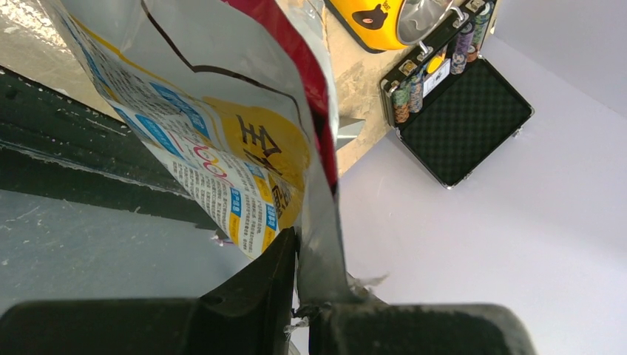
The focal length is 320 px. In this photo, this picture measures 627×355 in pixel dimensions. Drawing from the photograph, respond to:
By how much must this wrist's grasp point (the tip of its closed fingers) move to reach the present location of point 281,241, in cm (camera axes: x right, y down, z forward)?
(-0.6, -0.1, -2.9)

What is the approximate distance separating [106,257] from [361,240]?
0.604 meters

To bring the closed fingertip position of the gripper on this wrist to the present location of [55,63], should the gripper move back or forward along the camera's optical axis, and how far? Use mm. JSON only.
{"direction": "forward", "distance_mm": 109}

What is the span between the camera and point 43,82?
0.261 metres

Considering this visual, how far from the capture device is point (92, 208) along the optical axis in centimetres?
38.5

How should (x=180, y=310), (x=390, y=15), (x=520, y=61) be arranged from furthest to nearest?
1. (x=520, y=61)
2. (x=390, y=15)
3. (x=180, y=310)

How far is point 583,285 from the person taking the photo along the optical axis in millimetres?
727

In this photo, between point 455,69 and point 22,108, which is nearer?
point 22,108

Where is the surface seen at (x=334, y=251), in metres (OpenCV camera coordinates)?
(0.005, 0.022, 0.097)

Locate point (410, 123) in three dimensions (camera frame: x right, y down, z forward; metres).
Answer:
(0.242, -0.150, 0.834)

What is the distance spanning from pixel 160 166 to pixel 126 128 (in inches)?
3.21

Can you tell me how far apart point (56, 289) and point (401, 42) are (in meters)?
0.627

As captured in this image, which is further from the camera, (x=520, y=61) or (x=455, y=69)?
(x=520, y=61)

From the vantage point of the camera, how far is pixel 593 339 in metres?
0.699

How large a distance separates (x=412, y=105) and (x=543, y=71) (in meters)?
0.429

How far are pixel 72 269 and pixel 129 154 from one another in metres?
0.210

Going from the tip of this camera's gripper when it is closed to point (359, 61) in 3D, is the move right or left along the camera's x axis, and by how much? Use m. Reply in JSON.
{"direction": "right", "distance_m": 0.079}

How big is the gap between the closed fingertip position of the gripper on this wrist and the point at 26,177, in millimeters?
314

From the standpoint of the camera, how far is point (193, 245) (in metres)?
0.619

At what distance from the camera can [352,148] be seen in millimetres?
818

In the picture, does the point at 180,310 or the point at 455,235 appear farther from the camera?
the point at 455,235

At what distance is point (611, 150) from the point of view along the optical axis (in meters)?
0.774

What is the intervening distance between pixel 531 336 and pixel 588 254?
0.232m

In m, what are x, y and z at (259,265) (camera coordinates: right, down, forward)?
(-0.018, 0.026, 0.096)

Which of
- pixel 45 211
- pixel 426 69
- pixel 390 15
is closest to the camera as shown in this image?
pixel 45 211

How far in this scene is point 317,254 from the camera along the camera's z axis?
10.2 cm

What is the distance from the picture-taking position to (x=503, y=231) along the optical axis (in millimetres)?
796
